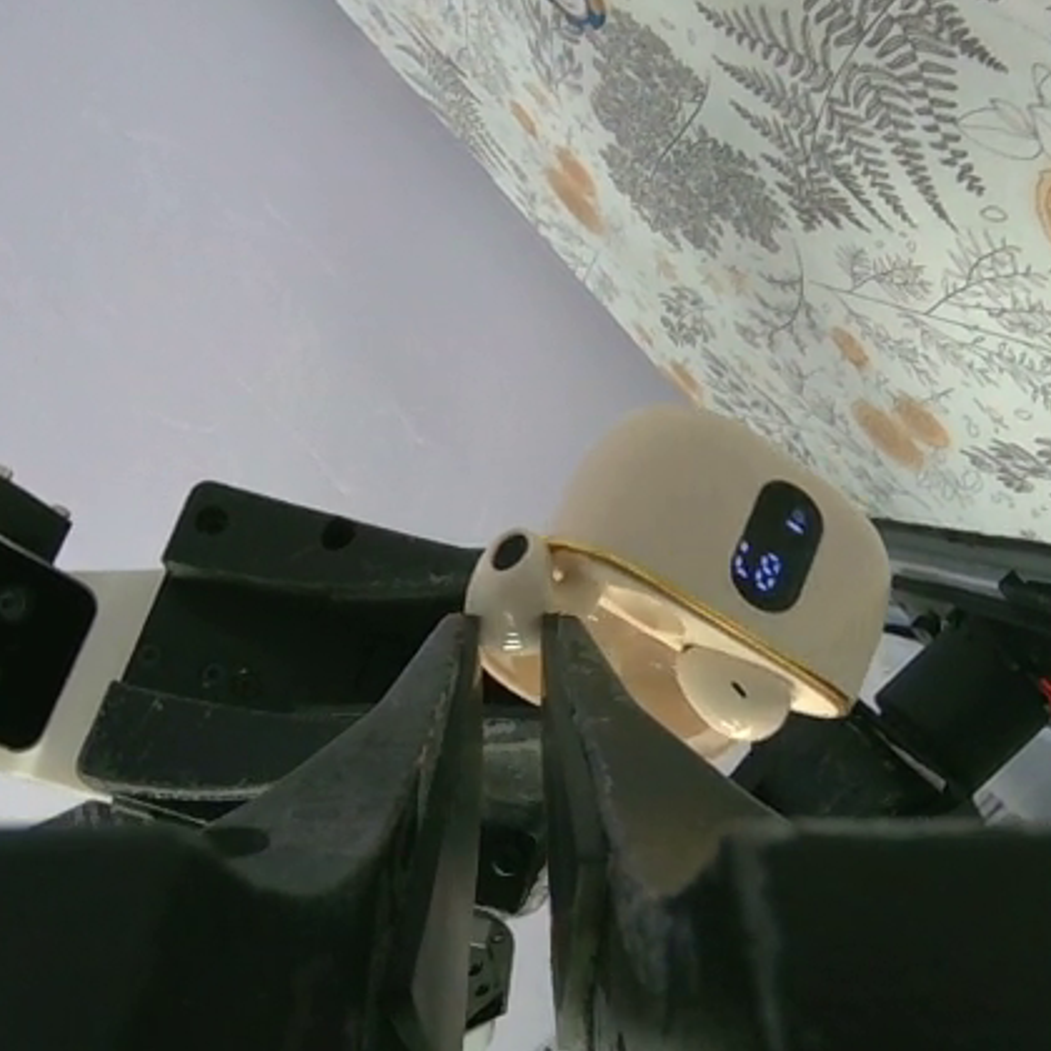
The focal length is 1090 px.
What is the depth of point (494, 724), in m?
0.180
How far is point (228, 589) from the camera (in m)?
0.245
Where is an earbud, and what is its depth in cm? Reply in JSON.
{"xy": [739, 694], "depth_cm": 15.6}
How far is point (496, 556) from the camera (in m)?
0.155
